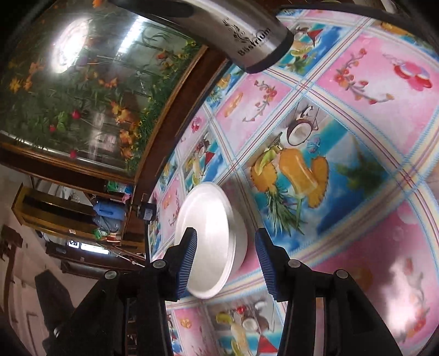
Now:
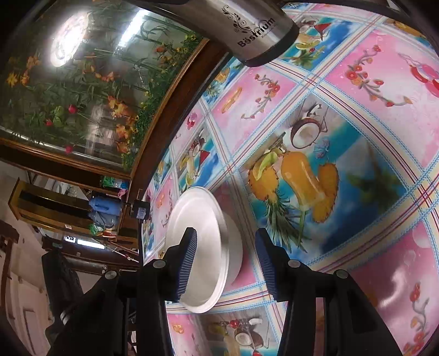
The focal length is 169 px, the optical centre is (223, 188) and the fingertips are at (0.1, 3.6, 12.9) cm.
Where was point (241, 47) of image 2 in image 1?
[241, 56]
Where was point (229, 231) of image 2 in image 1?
[235, 220]
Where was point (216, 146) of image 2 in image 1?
[220, 147]
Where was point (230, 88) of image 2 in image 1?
[232, 93]
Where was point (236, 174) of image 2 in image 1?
[240, 171]
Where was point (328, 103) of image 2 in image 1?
[318, 105]
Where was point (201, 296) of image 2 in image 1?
[207, 284]
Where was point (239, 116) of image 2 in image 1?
[241, 119]
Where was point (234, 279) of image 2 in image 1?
[240, 265]
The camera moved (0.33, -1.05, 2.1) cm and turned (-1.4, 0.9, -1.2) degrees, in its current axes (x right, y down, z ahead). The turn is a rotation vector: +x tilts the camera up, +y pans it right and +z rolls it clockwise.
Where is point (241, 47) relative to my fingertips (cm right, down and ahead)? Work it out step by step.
In image 1: (241, 56)
Lens distortion: too large to triangulate
Depth ~ 17.6 cm
Right of the camera ~ 2.5 cm
Down from the camera ~ -19.9 cm
Offset = (right, down, depth) - fingertips = (2.5, -19.9, 17.6) - (0.1, 3.6, 12.9) = (2.4, -23.5, 4.7) cm
Would closing now pinch that exact spot? no
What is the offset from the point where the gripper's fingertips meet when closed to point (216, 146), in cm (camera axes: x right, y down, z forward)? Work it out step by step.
In image 1: (220, 147)
Lens distortion: small
Corrected for the turn = (220, 147) rotated by (1.4, -0.9, 1.2) degrees = (218, 143)
Disparity in y = 143 - 146 = -3 px, too small to triangulate
Depth ~ 24.6 cm
Right of the camera = (x - centre x) * depth / focal length = (216 - 223) * 24.6 / 169 = -1.0 cm
Down from the camera = (y - centre y) * depth / focal length = (146 - 188) * 24.6 / 169 = -6.1 cm
Offset = (right, down, depth) - fingertips = (-1.0, -6.1, 24.6) - (0.1, 3.6, 12.9) = (-1.1, -9.7, 11.7) cm
Would closing now pinch that exact spot? no
